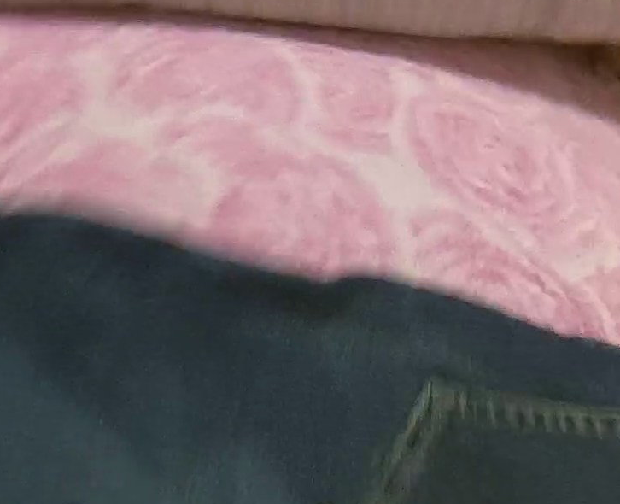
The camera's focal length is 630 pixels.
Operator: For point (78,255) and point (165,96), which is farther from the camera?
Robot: Point (165,96).
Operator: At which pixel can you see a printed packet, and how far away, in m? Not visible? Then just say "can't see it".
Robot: can't see it
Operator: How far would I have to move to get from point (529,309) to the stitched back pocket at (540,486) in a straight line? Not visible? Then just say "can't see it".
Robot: Approx. 0.099 m.
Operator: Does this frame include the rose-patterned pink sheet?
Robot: Yes.
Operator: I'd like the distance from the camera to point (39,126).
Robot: Approx. 0.333 m.
